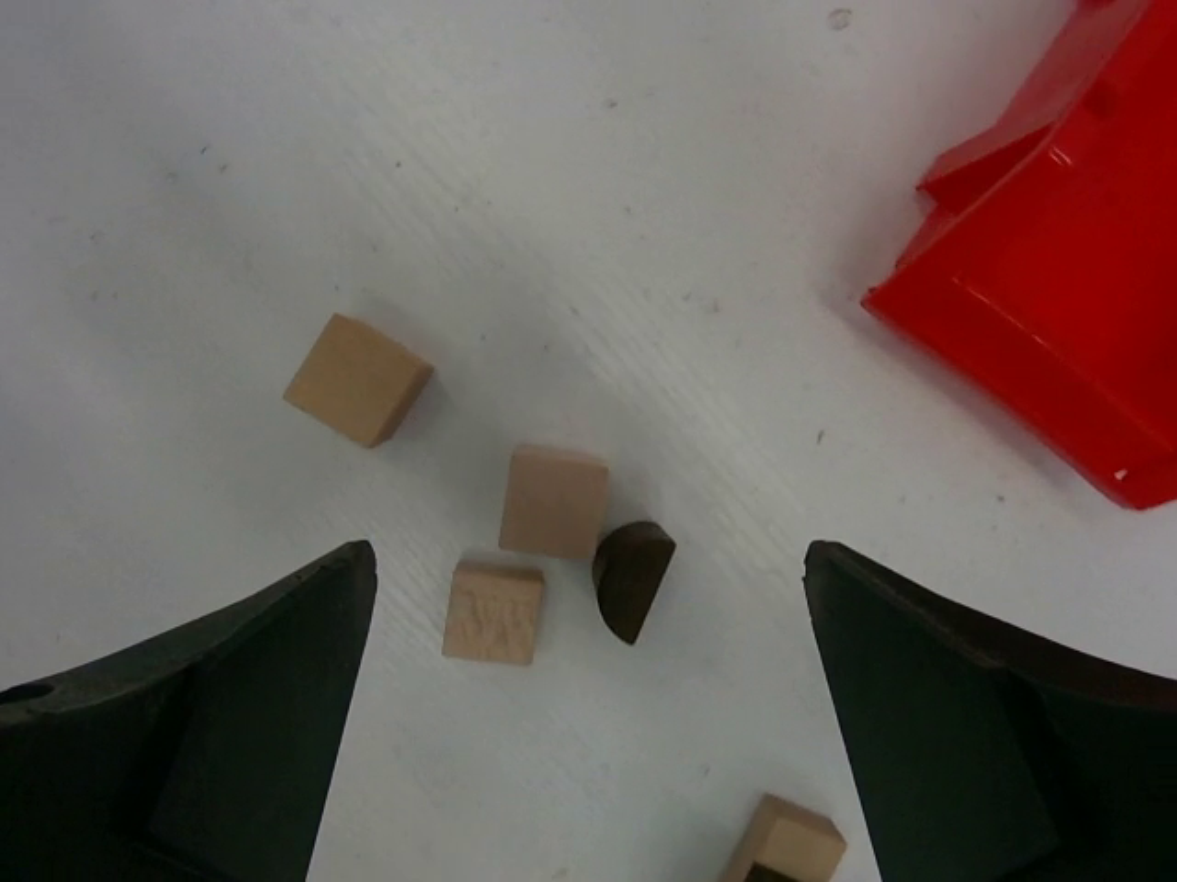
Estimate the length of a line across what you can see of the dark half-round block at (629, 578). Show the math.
Physical size ≈ 2.2 cm
Edge pixels: (592, 562), (656, 590)
Size in pixels = sqrt((656 - 592)^2 + (590 - 562)^2) = 70 px
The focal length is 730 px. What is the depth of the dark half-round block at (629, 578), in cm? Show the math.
Depth = focal length * physical size / size in pixels = 730 * 2.2 / 70 = 22.9 cm
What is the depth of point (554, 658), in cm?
25.3
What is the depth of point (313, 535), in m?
0.237
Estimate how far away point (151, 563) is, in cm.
23.3
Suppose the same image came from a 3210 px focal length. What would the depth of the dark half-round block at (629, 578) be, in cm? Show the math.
Depth = focal length * physical size / size in pixels = 3210 * 2.2 / 70 = 100.9 cm
